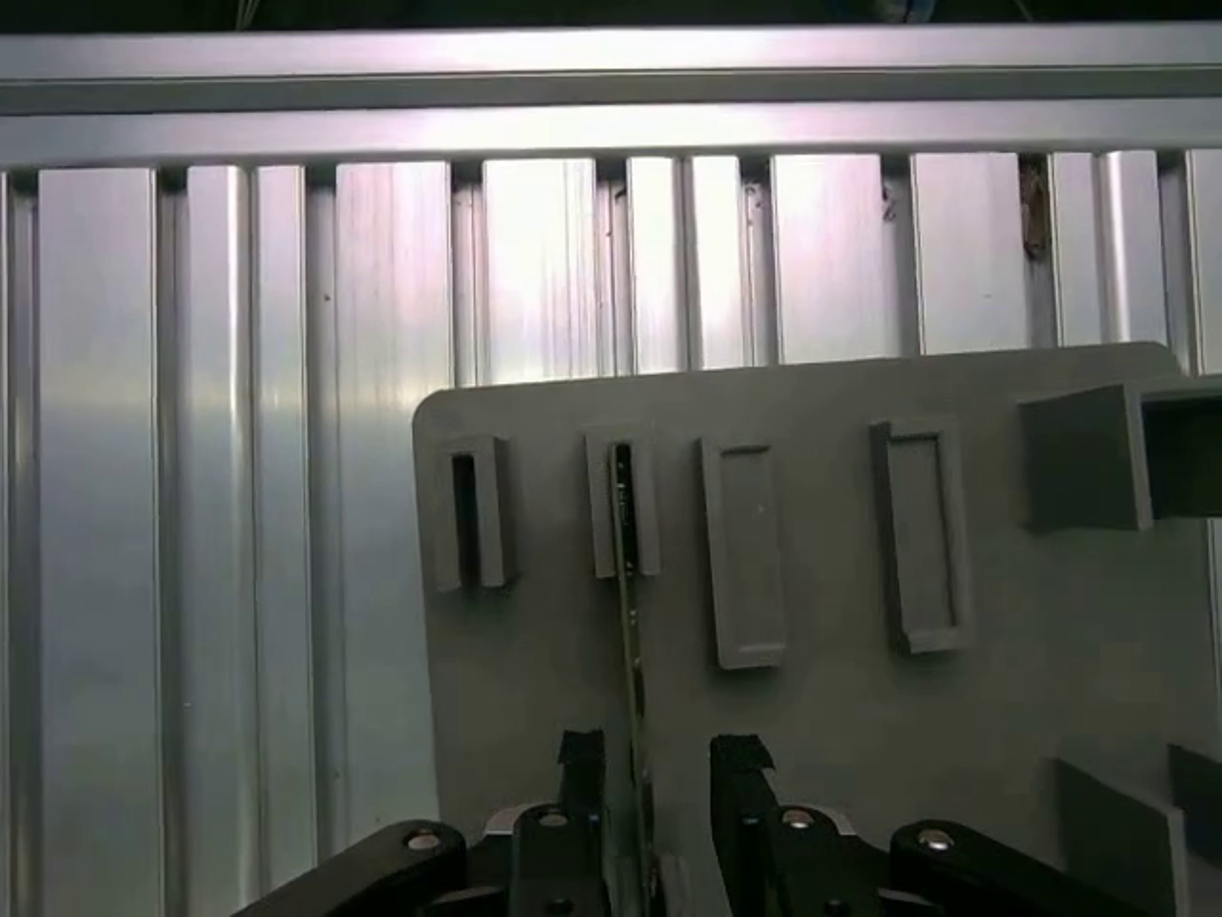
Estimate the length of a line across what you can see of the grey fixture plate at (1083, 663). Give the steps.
Real span ≈ 20.7 cm
Edges: (429, 663), (1206, 609)
Apparent span = √((1206 − 429)² + (663 − 609)²) = 779 px
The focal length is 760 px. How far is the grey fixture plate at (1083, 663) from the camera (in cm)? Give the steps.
Distance = focal length × real span ÷ apparent span = 760 × 20.7 ÷ 779 = 20.2 cm
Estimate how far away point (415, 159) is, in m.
0.21
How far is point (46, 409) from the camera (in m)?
0.20
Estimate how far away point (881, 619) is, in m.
0.20
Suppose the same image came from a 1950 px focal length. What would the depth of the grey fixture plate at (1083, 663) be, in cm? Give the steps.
Distance = focal length × real span ÷ apparent span = 1950 × 20.7 ÷ 779 = 51.8 cm
